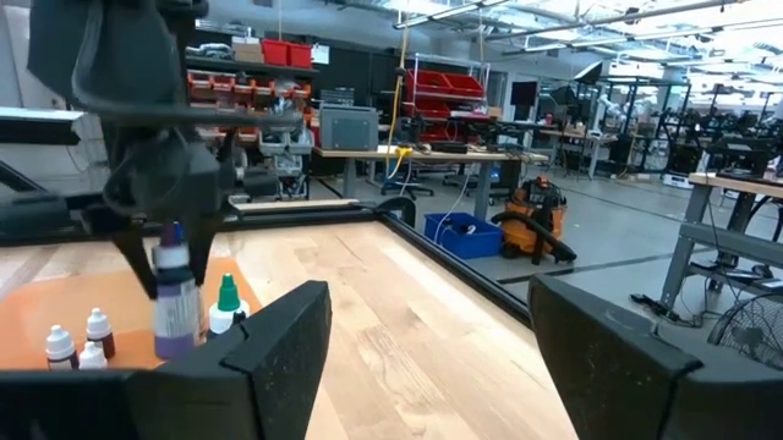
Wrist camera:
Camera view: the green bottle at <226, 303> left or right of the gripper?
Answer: Left.
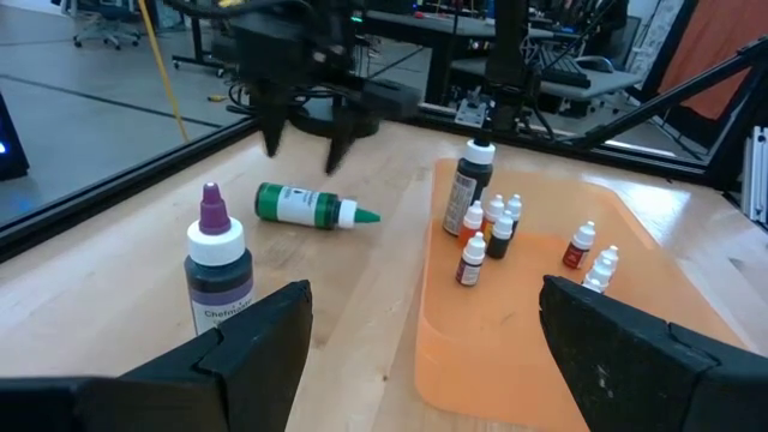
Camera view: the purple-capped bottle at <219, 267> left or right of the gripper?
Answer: Left.
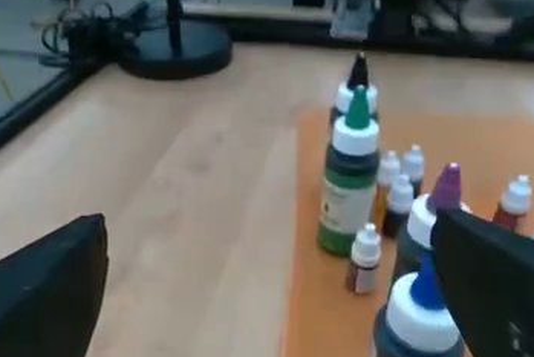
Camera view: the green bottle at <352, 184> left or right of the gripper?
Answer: Right.
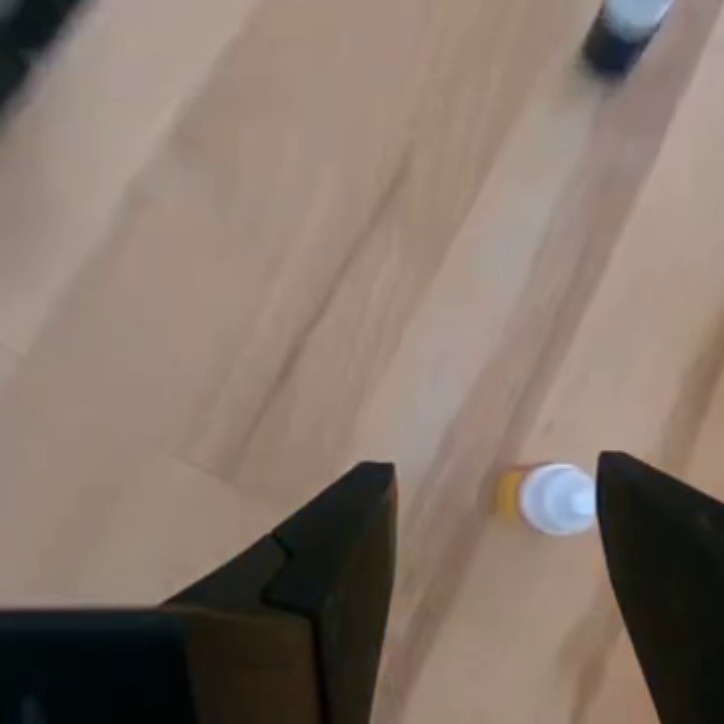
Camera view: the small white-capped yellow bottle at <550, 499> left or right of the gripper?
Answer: Right.
